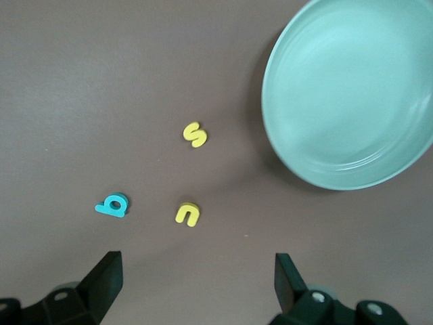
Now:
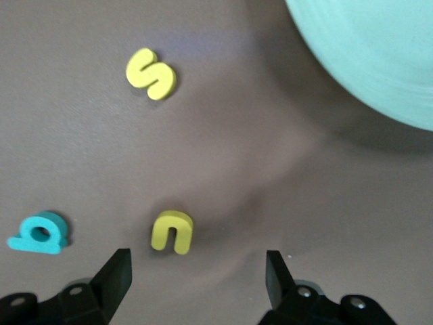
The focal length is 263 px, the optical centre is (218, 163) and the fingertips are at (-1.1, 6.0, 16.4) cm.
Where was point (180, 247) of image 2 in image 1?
[190, 222]
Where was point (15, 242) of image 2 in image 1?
[99, 208]
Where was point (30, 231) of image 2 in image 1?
[109, 203]
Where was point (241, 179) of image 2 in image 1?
[229, 191]
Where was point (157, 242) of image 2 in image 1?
[179, 218]
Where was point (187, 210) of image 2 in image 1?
[197, 203]
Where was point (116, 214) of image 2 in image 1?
[158, 200]
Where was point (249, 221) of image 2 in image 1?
[229, 213]
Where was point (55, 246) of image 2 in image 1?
[121, 213]
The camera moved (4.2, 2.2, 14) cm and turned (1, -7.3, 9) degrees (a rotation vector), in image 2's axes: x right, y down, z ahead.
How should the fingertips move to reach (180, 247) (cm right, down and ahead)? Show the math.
Match in image 1: (190, 222)
Lens distortion: small
Corrected for the turn = (190, 222) rotated by (-1, 7.3, -9) degrees = (233, 228)
Shift in x = 233 − 180 = 53 px
Pixels from centre = 233 − 218 = 15 px
Depth = (focal length × move right − pixels from centre × move ahead) ÷ shift = (263 × 4.2 − 15 × 14) ÷ 53 = (1104.6 − 210) ÷ 53 = 894.6 ÷ 53 = 16.9 cm
Right of the camera = (x − centre x) × depth ÷ focal length = (180 − 218) × 16.9 ÷ 263 = -2.4 cm
Down from the camera = (y − centre y) × depth ÷ focal length = (247 − 163) × 16.9 ÷ 263 = 5.4 cm
Offset = (right, down, depth) − fingertips = (-2.4, 5.4, 16.9) − (-1.1, 6.0, 16.4) = (-1.3, -0.6, 0.5) cm
Between the fingers? maybe
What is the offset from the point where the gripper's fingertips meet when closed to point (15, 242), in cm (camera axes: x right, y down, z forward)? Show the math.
Match in image 1: (99, 208)
Lens distortion: small
Corrected for the turn = (99, 208) rotated by (-1, 7.3, -9) degrees = (145, 225)
Shift in x = 145 − 15 = 130 px
Pixels from centre = 145 − 218 = -73 px
Depth = (focal length × move right − pixels from centre × move ahead) ÷ shift = (263 × 4.2 − (-73) × 14) ÷ 130 = (1104.6 − (-1022)) ÷ 130 = 2126.6 ÷ 130 = 16.4 cm
Right of the camera ≈ -12.8 cm
Down from the camera ≈ 5.0 cm
Offset = (right, down, depth) − fingertips = (-12.8, 5.0, 16.4) − (-1.1, 6.0, 16.4) = (-11.7, -1.0, 0.0) cm
Between the fingers? no
